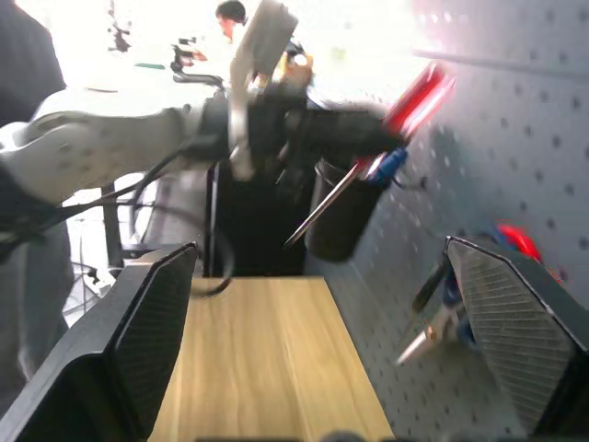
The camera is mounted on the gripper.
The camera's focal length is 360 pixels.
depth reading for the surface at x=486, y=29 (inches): 11.3
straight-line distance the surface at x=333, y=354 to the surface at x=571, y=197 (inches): 14.3
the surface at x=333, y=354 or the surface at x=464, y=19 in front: surface at x=464, y=19
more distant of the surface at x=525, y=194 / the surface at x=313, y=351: surface at x=313, y=351
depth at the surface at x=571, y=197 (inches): 8.5
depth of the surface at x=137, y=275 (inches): 3.0
